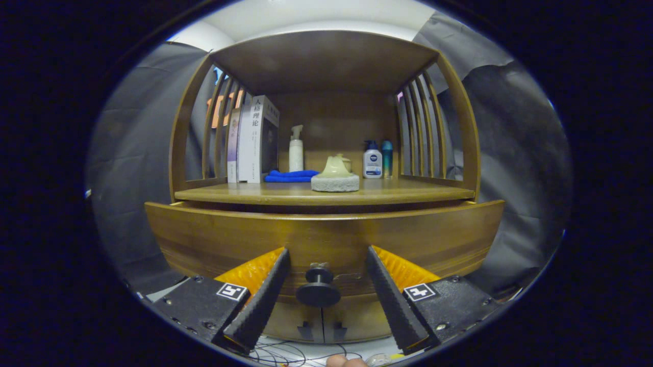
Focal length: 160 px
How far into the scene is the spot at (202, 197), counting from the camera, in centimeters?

18.7 centimeters, roughly.

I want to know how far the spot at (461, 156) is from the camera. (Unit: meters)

I'd estimate 0.679 meters.

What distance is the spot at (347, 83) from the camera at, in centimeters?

I'd say 43.5 centimeters.

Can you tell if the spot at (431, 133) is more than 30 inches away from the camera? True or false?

False.

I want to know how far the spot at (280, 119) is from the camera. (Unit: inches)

Its depth is about 20.3 inches.

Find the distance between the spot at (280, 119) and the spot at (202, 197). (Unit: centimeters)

~43.8 centimeters

